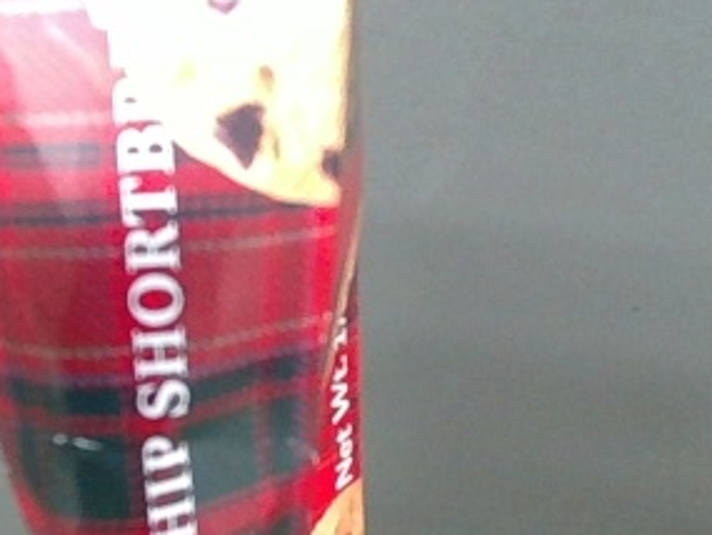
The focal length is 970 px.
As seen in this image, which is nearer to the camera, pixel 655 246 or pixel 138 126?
pixel 138 126

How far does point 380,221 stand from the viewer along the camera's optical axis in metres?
0.538

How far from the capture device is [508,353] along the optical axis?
556 millimetres

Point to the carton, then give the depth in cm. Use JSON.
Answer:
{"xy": [166, 306], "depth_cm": 8.1}

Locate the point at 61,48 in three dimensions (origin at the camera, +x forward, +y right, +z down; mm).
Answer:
(76, -23, -17)

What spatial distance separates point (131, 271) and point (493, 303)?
47.9 cm

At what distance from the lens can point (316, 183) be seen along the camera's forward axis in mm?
89

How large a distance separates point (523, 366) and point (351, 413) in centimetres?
39.1

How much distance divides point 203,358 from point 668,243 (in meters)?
0.498

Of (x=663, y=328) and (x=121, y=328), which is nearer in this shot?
(x=121, y=328)

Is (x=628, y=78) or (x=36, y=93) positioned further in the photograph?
(x=628, y=78)

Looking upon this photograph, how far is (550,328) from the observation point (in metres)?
0.553

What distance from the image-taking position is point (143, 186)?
7.9 cm

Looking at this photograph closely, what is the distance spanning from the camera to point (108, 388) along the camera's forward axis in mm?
82

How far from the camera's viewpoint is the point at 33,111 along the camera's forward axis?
7.6 cm

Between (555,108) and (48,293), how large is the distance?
47.7 cm

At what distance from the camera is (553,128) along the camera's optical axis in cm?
53.2

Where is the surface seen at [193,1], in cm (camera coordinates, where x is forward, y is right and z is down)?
(7.9, -1.3, -2.1)
